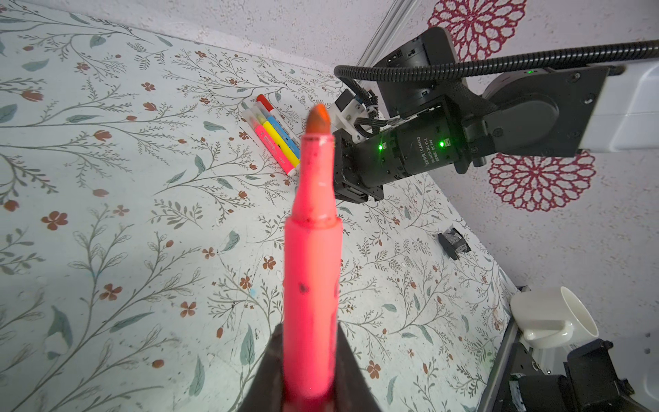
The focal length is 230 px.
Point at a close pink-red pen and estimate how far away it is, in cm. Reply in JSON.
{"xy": [314, 225], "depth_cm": 5.5}
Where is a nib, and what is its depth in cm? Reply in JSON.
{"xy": [319, 122], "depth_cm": 5.5}
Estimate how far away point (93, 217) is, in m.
0.217
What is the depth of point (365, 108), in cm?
32.1
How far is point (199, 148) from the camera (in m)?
0.318
